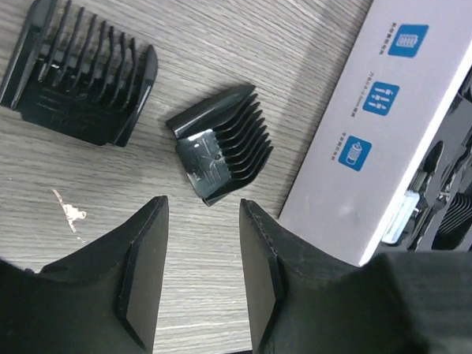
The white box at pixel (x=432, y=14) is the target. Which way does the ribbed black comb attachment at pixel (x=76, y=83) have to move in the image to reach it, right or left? right
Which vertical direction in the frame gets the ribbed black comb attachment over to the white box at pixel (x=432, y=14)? up
